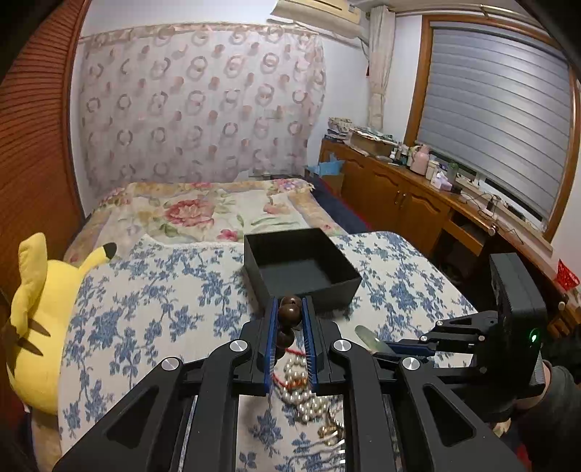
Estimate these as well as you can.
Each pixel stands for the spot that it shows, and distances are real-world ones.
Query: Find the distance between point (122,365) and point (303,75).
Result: Looks like 2.32 m.
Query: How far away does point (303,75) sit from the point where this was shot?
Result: It's about 1.65 m away.
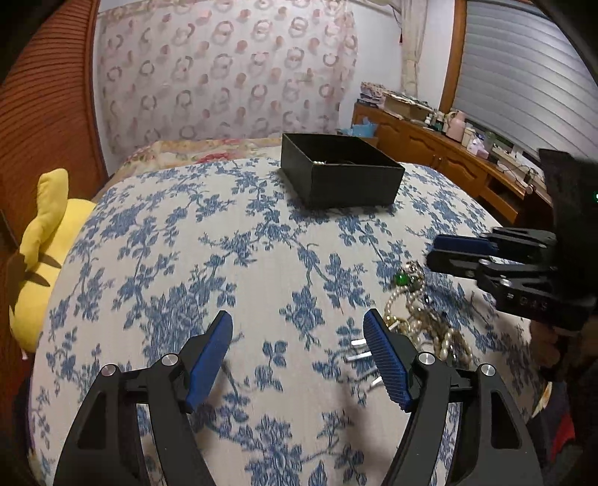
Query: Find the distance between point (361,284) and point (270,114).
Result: Looks like 2.09 m.
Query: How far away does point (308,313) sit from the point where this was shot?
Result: It's about 0.16 m away.
